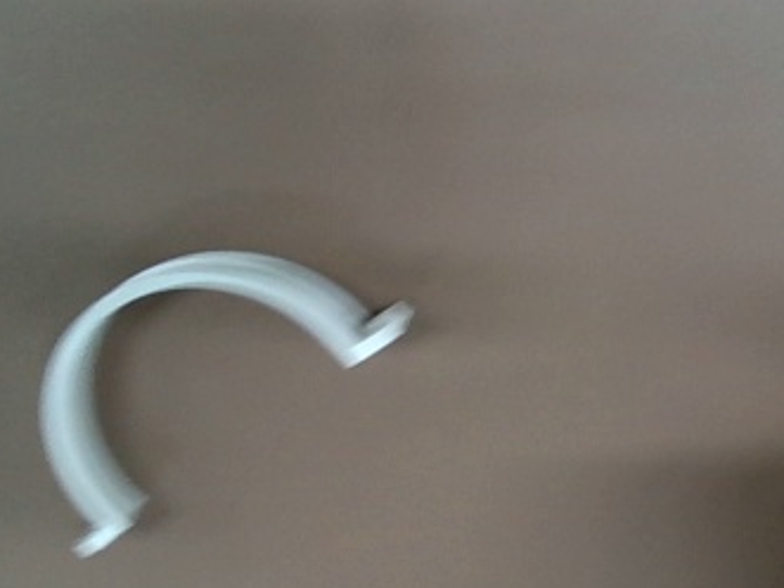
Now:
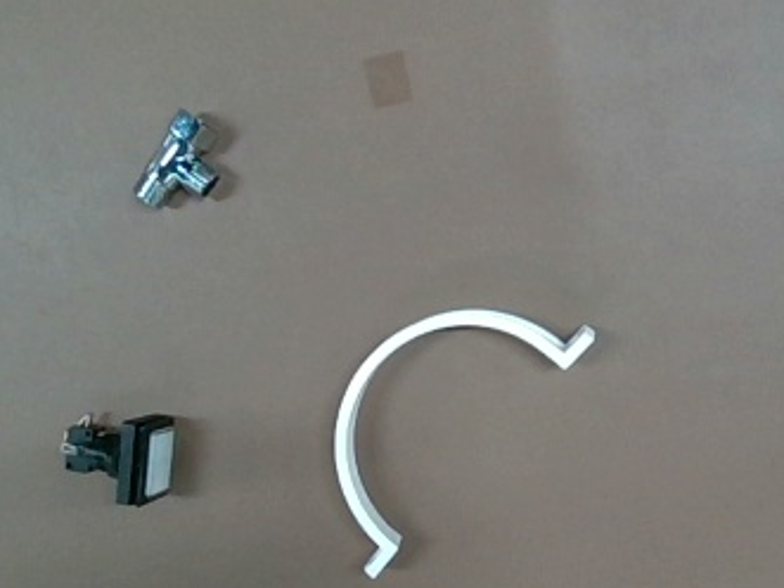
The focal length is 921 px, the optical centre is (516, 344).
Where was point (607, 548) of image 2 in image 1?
[384, 556]
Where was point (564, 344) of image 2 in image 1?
[367, 326]
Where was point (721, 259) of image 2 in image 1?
[587, 251]
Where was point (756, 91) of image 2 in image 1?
[684, 33]
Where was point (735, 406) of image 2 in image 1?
[568, 429]
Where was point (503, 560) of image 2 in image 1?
[257, 549]
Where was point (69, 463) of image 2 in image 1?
out of view
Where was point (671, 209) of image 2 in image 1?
[534, 174]
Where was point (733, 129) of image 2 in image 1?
[640, 80]
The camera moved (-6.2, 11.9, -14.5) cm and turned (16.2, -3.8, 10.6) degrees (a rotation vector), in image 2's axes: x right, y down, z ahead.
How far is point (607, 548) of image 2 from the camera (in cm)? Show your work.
Same point in image 1: (384, 556)
Lens distortion: small
Corrected for the turn = (384, 556) rotated by (-16.2, 3.8, -10.6) degrees = (506, 872)
Parallax in y = 872 − 548 = 324 px
Pixels from centre = 872 − 344 = 528 px
Depth = (focal length × move down − pixels from centre × move ahead) / parallax = (921 × 11.9 − 528 × (-14.5)) / 324 = (10959.9 − (-7656)) / 324 = 18615.9 / 324 = 57.5 cm
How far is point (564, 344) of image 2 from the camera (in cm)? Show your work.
Same point in image 1: (367, 326)
Lens distortion: small
Corrected for the turn = (367, 326) rotated by (-16.2, 3.8, -10.6) degrees = (448, 613)
Parallax in y = 613 − 344 = 269 px
Pixels from centre = 613 − 344 = 269 px
Depth = (focal length × move down − pixels from centre × move ahead) / parallax = (921 × 11.9 − 269 × (-14.5)) / 269 = (10959.9 − (-3900.5)) / 269 = 14860.4 / 269 = 55.2 cm
